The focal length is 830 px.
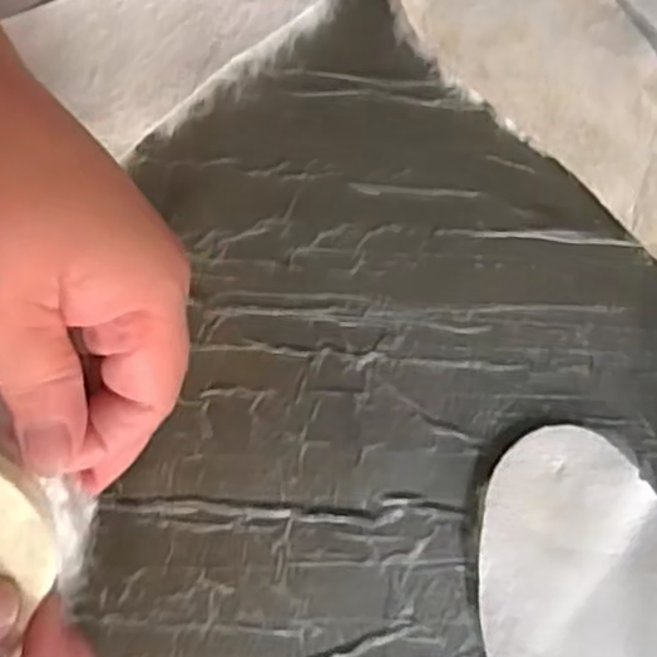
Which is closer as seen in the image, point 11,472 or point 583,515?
point 11,472

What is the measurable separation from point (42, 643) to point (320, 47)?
0.813 feet

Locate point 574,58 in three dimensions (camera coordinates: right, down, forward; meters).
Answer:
(0.108, -0.118, 0.342)

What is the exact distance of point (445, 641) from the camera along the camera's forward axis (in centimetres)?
34.6

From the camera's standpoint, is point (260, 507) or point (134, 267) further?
point (260, 507)

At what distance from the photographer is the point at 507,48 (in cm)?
34.0

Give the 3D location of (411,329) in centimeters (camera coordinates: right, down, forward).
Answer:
(3.5, -0.2, 35.1)

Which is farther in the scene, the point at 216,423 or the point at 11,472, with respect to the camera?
the point at 216,423

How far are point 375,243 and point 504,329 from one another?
0.215 ft

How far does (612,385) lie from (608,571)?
72 mm

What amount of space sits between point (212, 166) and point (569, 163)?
153 mm

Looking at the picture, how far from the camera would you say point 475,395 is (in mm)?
351

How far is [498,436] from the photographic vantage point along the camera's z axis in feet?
1.14

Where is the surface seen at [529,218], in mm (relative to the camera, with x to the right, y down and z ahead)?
(88, -49, 355)

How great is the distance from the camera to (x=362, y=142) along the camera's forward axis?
1.171ft

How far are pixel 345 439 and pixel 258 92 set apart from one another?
6.01 inches

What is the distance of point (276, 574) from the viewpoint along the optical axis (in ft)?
1.14

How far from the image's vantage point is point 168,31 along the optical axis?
13.38 inches

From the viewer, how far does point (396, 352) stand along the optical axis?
13.81 inches

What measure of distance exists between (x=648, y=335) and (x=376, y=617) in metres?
0.16

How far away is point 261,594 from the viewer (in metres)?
0.35
